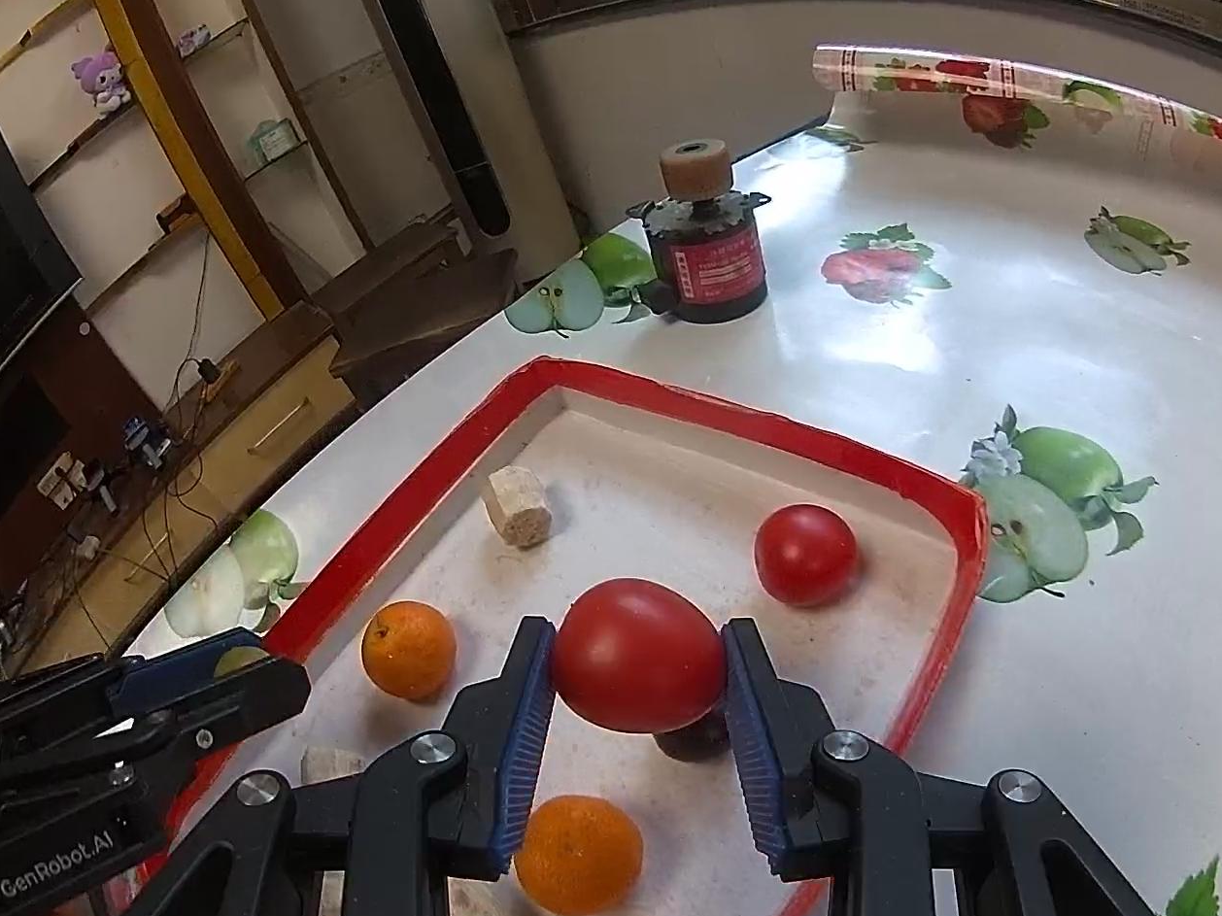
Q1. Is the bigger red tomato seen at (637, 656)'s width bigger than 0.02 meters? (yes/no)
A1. yes

